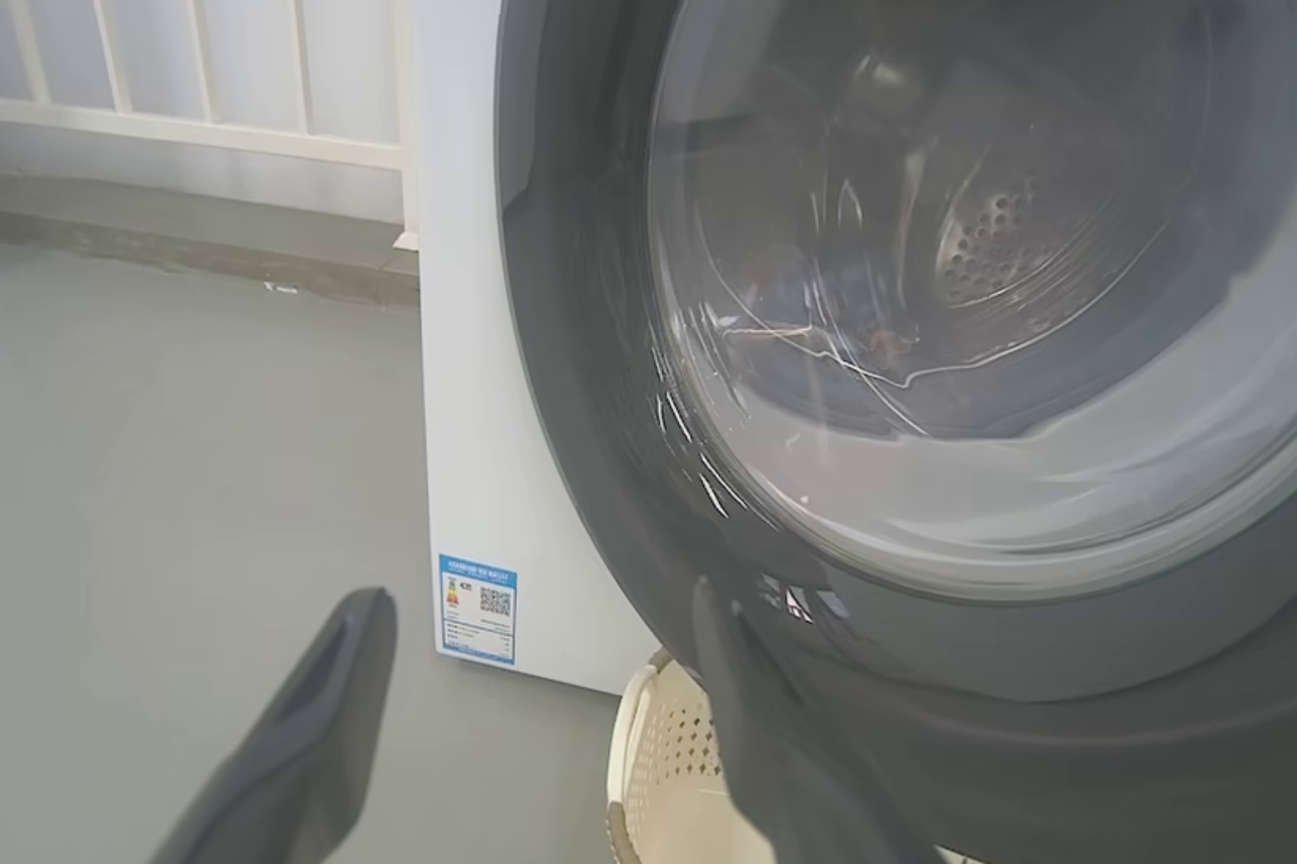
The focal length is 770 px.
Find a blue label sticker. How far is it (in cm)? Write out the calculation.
Position in the image: (476, 608)
Edges: (439, 611), (517, 611)
Size in the image = 517 − 439 = 78 px
True size ≈ 7.1 cm
Distance from the camera = focal length × true size / size in the image = 770 × 7.1 / 78 = 70.1 cm
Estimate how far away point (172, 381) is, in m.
1.125
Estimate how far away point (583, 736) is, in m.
0.670
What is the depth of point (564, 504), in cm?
57.7
